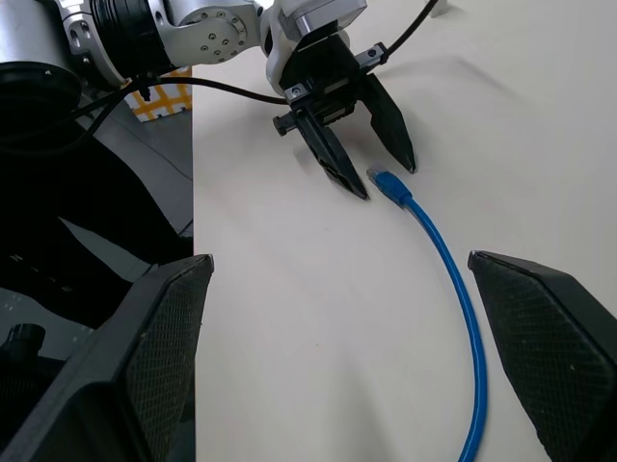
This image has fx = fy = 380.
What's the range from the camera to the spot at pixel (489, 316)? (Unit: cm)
It's 9.5 centimetres away.

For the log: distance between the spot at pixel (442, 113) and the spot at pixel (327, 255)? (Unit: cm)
Around 14.6 centimetres, point to point.

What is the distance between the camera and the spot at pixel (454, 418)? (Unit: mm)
Somewhere near 176 millimetres.

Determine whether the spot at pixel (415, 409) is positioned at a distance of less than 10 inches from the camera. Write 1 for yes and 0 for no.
1

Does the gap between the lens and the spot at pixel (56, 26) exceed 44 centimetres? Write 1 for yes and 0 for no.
0

